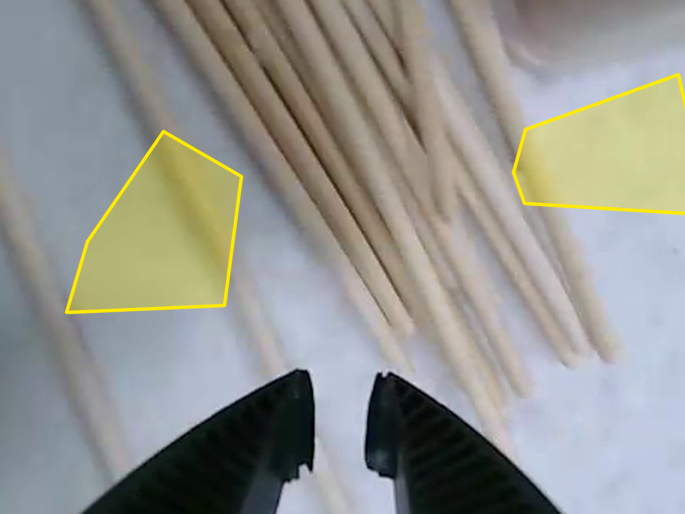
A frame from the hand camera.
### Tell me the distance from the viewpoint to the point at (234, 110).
Maybe 16.4 centimetres.

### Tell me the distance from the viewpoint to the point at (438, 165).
About 18.0 centimetres.

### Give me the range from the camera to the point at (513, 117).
Estimated at 18.6 centimetres.

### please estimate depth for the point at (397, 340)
I'd say 18.1 centimetres.

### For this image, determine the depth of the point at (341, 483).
Estimated at 18.5 centimetres.

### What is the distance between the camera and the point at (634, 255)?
Roughly 20.4 centimetres from the viewpoint.

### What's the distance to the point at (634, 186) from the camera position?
20.0 centimetres or so.

